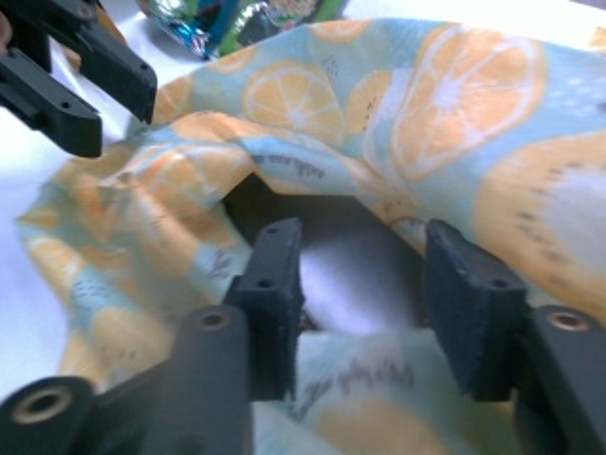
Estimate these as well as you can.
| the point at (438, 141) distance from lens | 4.2 in |
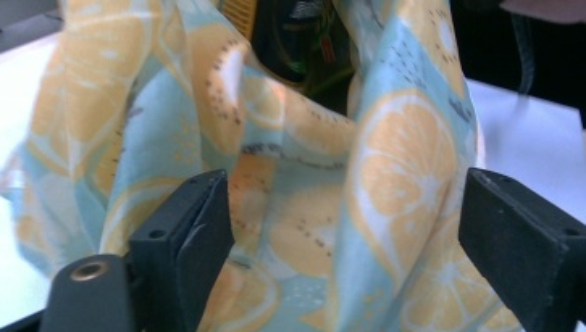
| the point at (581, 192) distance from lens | 9.8 in |
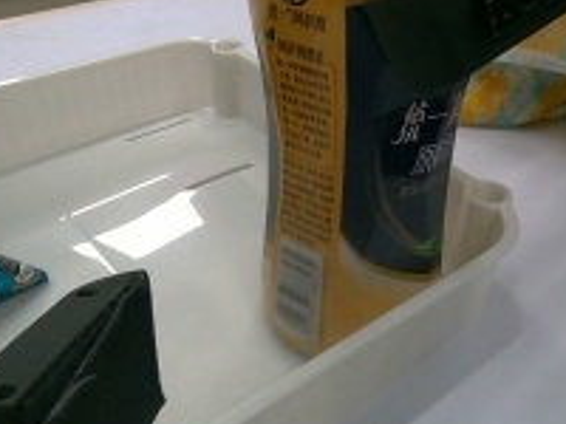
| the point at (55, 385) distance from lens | 2.5 in |
